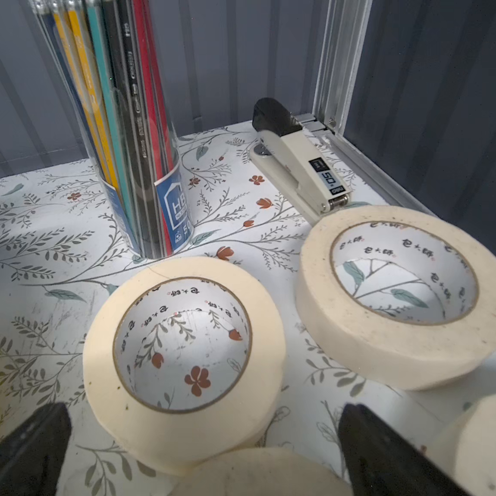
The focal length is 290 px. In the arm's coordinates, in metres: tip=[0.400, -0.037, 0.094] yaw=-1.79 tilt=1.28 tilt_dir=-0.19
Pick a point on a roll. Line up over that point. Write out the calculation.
Roll: at (407, 297)
Spot straight below the gripper: (220, 461)
Error right in the image ≈ 0.137 m
Error up in the image ≈ 0.100 m
Image right, in the arm's axes = (cos(yaw), sin(yaw)) = (cos(-1.79), sin(-1.79)) = (-0.217, -0.976)
Image up, in the arm's axes = (-sin(yaw), cos(yaw)) = (0.976, -0.217)
Move = error right · image right + error up · image up = 0.137 · (-0.217, -0.976) + 0.100 · (0.976, -0.217) = (0.068, -0.155) m
New position = tip + move = (0.400, -0.037) + (0.068, -0.155) = (0.468, -0.192) m
Distance to move = √(0.068² + (-0.155)²) = 0.169 m
Lined up before the move (within 0.02 m)? 0.169 ≥ 0.02, so no
